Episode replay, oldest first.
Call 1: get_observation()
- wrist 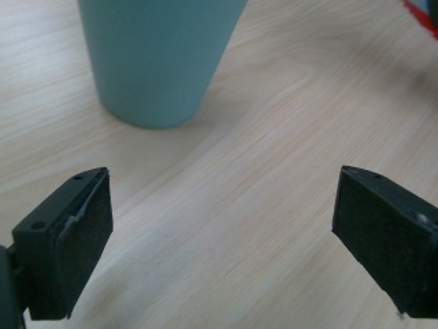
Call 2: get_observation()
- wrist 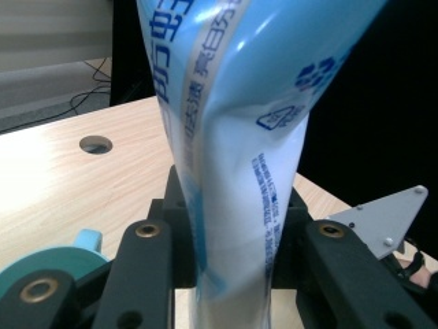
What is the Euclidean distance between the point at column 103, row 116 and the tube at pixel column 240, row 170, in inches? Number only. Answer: 19.9
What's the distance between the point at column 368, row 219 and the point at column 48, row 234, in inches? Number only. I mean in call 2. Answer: 12.4
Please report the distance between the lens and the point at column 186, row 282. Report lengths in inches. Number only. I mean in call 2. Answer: 3.3
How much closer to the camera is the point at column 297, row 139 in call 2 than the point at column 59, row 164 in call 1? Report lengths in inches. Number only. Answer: 3.4
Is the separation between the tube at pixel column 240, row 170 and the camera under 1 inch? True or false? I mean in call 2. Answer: false
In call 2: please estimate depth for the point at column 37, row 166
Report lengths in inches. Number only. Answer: 14.8
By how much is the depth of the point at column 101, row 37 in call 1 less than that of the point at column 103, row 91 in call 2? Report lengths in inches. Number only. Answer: 69.9
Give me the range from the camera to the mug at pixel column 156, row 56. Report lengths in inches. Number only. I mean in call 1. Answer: 5.3
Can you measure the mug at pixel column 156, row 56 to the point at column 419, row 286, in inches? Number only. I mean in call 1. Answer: 4.9
